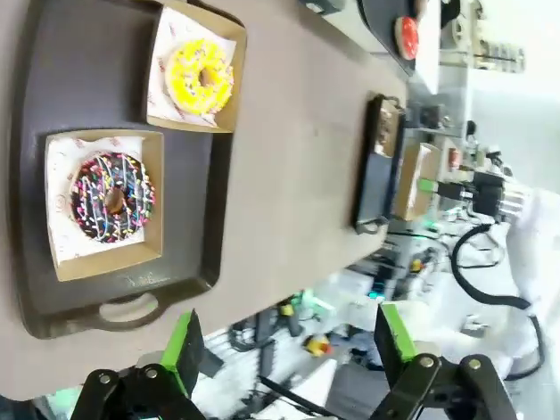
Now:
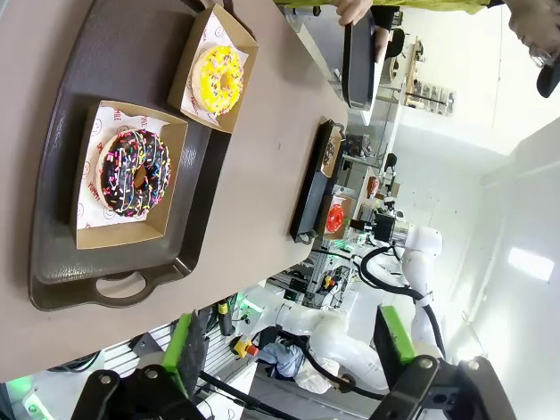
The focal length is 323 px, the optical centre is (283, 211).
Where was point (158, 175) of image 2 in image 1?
[134, 195]
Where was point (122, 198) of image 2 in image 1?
[95, 226]
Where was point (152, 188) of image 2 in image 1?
[130, 210]
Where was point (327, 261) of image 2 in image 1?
[413, 244]
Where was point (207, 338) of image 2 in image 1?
[272, 340]
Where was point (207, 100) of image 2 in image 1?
[185, 103]
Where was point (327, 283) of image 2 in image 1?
[417, 266]
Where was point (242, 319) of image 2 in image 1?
[313, 318]
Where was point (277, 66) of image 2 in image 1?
[289, 46]
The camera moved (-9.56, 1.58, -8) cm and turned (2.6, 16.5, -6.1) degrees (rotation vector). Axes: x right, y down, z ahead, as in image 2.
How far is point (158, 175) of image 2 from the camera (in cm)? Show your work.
Match in image 1: (134, 195)
Lens distortion: too large to triangulate
Depth by eye ≈ 33.3 cm
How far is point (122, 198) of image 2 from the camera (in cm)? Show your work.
Match in image 1: (95, 226)
Lens distortion: too large to triangulate
Depth by eye ≈ 29.5 cm
